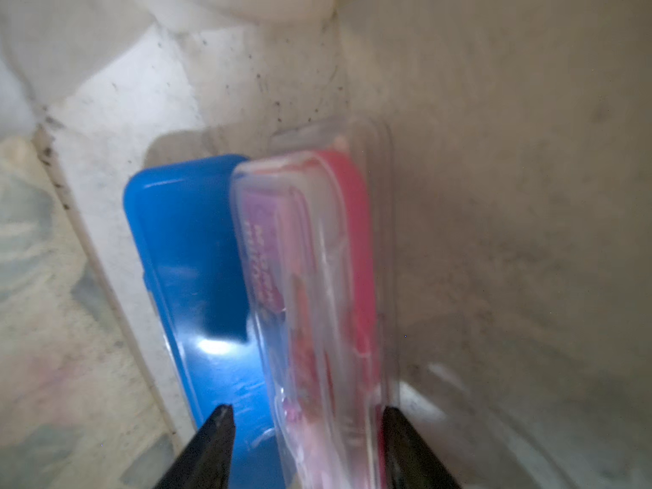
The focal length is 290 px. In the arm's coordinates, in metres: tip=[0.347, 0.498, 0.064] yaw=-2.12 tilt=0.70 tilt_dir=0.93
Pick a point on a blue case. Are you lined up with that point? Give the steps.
Blue case: at (190, 265)
Where the gripper would land, going straight down: (316, 418)
Gap right in the picture ≈ -0.047 m
Gap up in the picture ≈ 0.043 m
Picture right, in the arm's axes = (cos(yaw), sin(yaw)) = (cos(-2.12), sin(-2.12)) = (-0.522, -0.853)
Picture up, in the arm's axes = (-sin(yaw), cos(yaw)) = (0.853, -0.522)
Move = gap right × picture right + gap up × picture up = -0.047 × (-0.522, -0.853) + 0.043 × (0.853, -0.522) = (0.061, 0.018) m
Goal = tip + move = (0.347, 0.498) + (0.061, 0.018) = (0.408, 0.516) m
Length of the move = √(0.061² + 0.018²) = 0.064 m
Lined up (within 0.02 m)? 0.064 ≥ 0.02, so no
